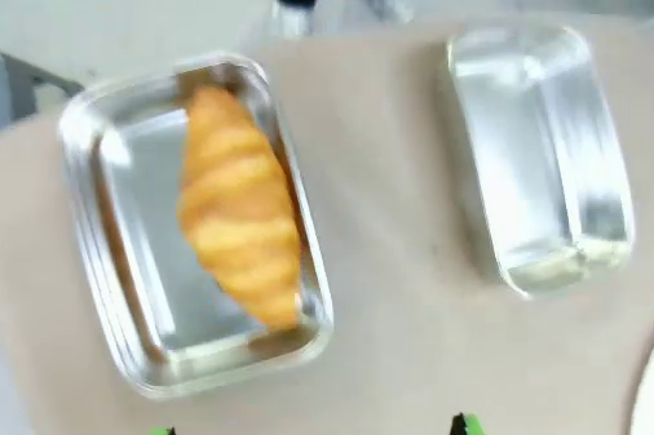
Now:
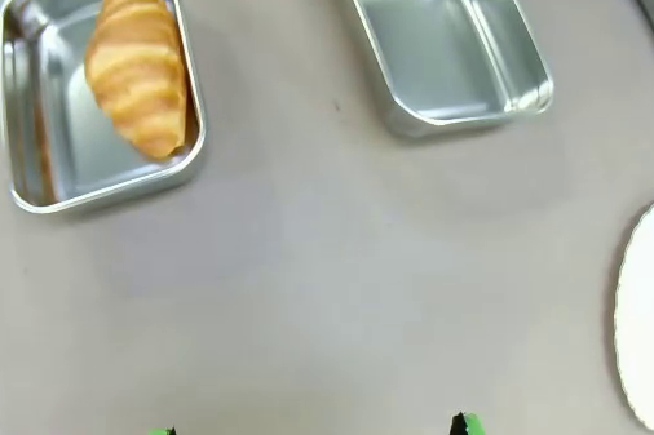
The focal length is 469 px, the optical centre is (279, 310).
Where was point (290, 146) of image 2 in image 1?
[388, 291]
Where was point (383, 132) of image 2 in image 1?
[472, 273]
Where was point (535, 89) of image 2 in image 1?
[612, 238]
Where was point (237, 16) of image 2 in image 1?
[333, 136]
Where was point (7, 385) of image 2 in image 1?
out of view
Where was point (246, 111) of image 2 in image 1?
[346, 255]
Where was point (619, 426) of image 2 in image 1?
out of view
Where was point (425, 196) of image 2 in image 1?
[501, 331]
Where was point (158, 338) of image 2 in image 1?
out of view
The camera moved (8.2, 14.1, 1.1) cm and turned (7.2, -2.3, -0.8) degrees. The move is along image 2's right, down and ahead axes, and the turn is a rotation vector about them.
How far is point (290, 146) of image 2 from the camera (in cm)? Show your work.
In image 1: (388, 291)
Lens distortion: too large to triangulate
Depth ≈ 30.9 cm
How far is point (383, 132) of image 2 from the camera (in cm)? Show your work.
In image 1: (472, 273)
Lens distortion: too large to triangulate
Depth ≈ 31.0 cm
